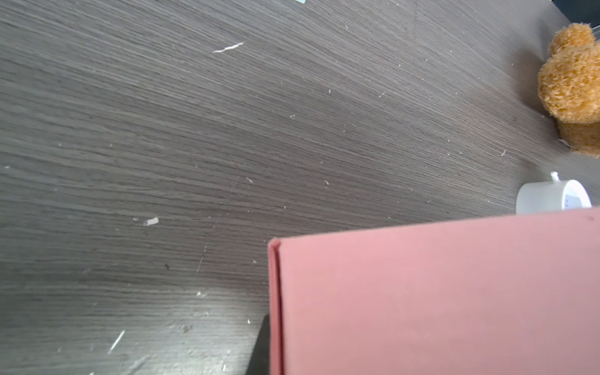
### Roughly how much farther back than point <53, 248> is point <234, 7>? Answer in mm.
59

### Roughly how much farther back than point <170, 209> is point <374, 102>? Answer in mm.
89

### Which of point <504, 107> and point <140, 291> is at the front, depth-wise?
point <140, 291>

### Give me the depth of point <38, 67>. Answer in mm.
121

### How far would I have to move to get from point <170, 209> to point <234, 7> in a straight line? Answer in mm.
136

